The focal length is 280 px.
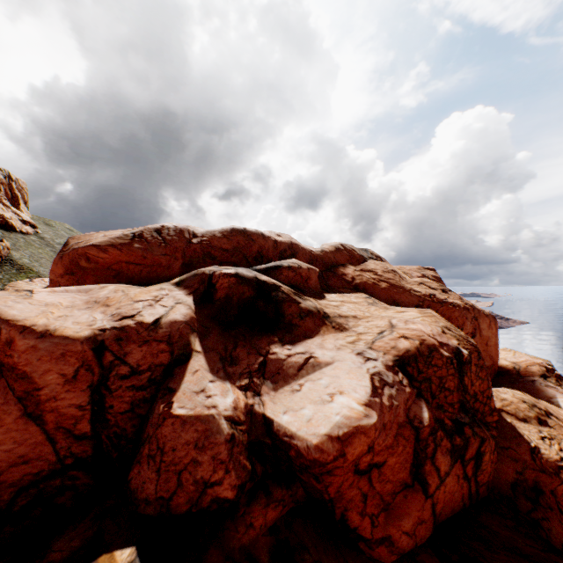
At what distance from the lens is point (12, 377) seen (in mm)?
12320

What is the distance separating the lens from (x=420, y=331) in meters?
17.4

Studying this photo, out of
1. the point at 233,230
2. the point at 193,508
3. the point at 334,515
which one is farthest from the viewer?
the point at 233,230

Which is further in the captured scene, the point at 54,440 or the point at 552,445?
the point at 552,445

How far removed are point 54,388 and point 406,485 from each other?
16.4 metres

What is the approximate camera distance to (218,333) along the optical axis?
17547mm

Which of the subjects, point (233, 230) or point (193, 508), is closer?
point (193, 508)

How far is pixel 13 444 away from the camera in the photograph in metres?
12.3

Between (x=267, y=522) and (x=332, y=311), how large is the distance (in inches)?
510

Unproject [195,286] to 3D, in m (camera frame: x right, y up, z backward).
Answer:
(-6.17, -0.35, -20.25)

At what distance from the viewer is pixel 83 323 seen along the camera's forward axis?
14.6 meters

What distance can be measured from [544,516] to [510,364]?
87.0 feet

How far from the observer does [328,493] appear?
37.1 ft

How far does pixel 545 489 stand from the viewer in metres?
16.1

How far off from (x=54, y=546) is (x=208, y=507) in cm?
572

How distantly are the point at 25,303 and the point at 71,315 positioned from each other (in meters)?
2.05

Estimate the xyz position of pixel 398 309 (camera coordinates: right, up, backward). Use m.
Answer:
(9.47, -2.25, -22.88)

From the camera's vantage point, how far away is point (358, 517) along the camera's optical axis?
11.4 metres

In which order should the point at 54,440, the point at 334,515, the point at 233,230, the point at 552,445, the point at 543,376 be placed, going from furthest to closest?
the point at 543,376 > the point at 233,230 > the point at 552,445 > the point at 54,440 > the point at 334,515

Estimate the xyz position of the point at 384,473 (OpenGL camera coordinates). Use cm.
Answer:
(446, -829, -1214)

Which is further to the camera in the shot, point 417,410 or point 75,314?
point 75,314

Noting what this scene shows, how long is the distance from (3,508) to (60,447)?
2845 mm

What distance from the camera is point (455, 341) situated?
17.8 meters
